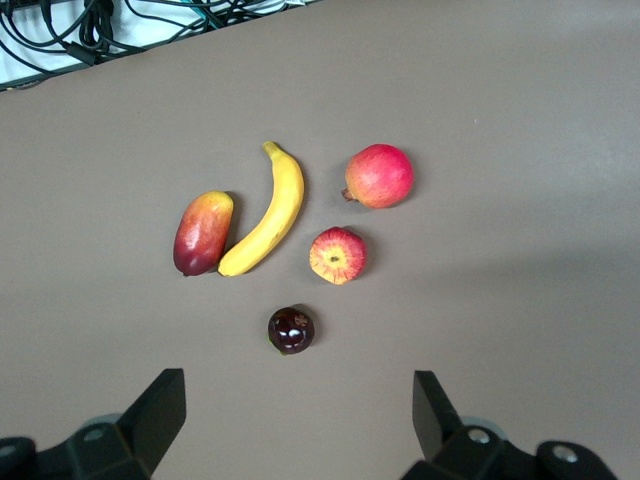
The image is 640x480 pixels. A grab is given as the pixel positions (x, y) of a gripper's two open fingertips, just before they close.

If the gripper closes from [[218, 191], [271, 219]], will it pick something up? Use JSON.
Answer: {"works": false, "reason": "finger_hits_object"}

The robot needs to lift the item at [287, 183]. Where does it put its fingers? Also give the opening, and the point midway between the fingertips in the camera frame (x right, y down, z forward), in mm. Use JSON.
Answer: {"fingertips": [[260, 214], [300, 229]], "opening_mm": 60, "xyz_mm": [-57, -30, 521]}

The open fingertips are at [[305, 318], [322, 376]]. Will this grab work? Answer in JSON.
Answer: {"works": false, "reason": "finger_hits_object"}

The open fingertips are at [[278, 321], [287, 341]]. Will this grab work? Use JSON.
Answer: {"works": false, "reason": "too_narrow"}

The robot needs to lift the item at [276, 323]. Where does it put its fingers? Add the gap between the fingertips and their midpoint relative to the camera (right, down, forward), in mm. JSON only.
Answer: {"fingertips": [[271, 306], [316, 348]], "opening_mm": 82, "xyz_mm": [-40, 111, 518]}

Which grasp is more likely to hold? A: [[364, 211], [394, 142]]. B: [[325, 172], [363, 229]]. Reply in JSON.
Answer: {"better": "A", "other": "slips"}

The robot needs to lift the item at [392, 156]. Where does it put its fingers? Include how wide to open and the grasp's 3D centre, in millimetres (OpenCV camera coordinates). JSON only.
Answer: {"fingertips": [[368, 212], [386, 140]], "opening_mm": 88, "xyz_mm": [65, -80, 462]}

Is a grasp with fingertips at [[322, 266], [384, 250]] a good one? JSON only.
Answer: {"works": false, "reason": "finger_hits_object"}

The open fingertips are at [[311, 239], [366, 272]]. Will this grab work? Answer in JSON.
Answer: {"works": true}

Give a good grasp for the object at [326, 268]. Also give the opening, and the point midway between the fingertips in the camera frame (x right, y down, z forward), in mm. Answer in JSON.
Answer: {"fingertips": [[319, 225], [360, 283]], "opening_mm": 88, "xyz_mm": [21, 12, 484]}

